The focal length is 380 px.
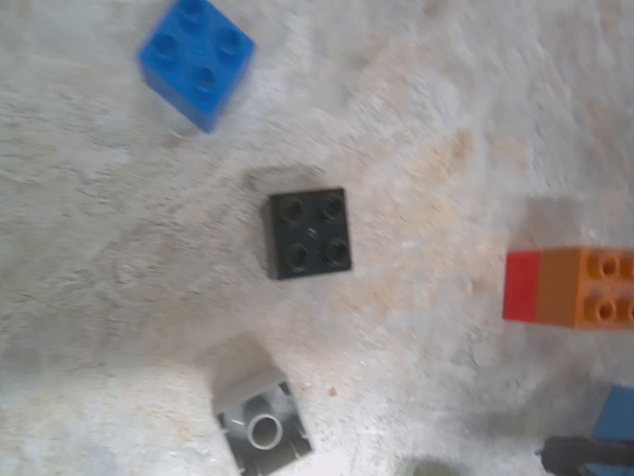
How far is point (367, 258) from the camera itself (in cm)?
17.2

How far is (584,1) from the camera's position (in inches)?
8.50

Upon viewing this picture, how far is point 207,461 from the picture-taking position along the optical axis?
0.473 ft

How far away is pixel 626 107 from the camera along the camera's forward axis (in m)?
0.220

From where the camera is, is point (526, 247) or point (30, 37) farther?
point (526, 247)

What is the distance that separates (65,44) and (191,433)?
0.483ft

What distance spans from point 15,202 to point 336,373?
141 mm

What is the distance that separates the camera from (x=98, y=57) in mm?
146

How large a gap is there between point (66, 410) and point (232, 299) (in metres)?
0.075

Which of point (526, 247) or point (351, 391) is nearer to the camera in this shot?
point (351, 391)

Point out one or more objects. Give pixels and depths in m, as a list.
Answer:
- red brick (521,289): 0.182 m
- blue brick (196,54): 0.141 m
- black brick (309,234): 0.147 m
- orange brick (592,289): 0.160 m

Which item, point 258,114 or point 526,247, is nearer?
point 258,114

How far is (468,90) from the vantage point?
19.3cm

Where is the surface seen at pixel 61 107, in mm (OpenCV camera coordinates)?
(-96, -45, 140)

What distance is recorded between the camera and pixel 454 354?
182 mm

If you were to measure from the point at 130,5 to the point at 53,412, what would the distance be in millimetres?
148

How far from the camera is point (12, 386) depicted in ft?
0.412

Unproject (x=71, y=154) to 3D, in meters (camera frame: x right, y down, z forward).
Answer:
(-0.093, -0.029, 0.140)
